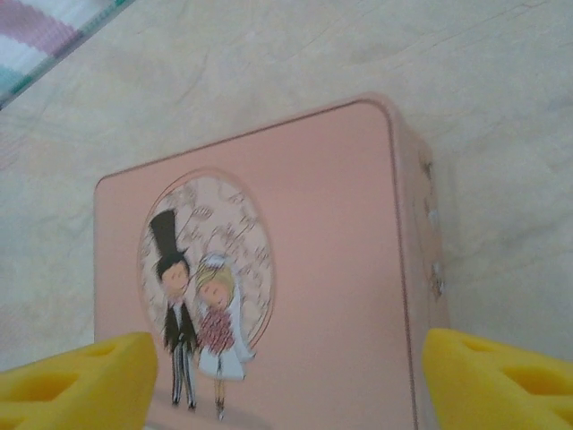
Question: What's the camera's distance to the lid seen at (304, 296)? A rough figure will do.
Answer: about 17 cm

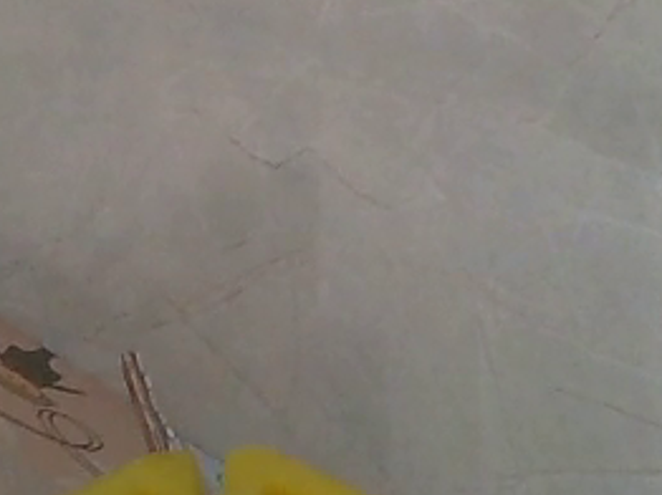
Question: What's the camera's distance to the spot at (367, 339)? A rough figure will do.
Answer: about 19 cm

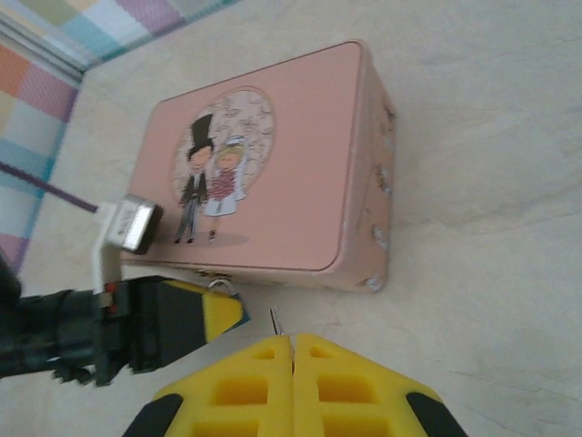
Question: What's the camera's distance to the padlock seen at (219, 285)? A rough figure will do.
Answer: about 30 cm

